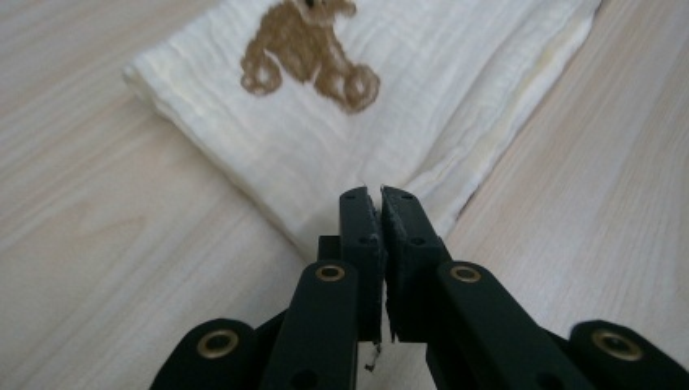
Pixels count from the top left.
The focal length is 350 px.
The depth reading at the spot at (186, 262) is 122 millimetres.
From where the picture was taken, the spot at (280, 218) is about 127 millimetres away.
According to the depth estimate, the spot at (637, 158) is 144 millimetres from the camera.
